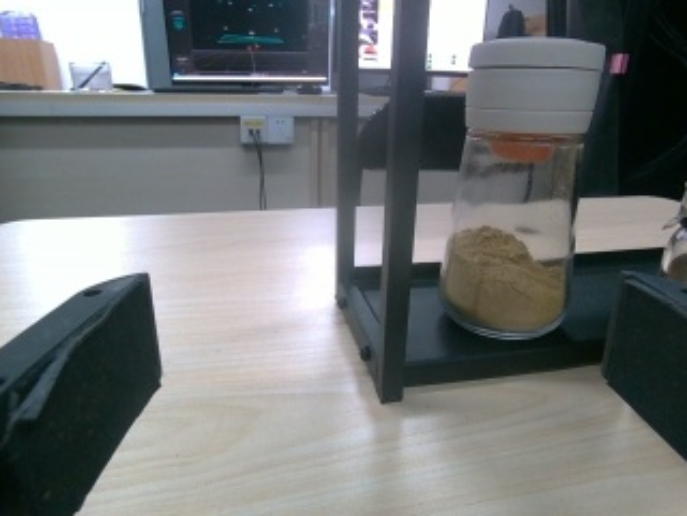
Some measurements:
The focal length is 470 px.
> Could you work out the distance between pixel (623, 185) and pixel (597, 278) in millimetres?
They're about 1364 millimetres apart.
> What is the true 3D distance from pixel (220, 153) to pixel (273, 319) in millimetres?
Straight line: 1323 millimetres.
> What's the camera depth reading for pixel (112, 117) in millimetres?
That's 1409 millimetres.
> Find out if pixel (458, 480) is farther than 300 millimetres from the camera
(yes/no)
No
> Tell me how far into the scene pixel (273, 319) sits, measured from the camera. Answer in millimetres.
311 millimetres.
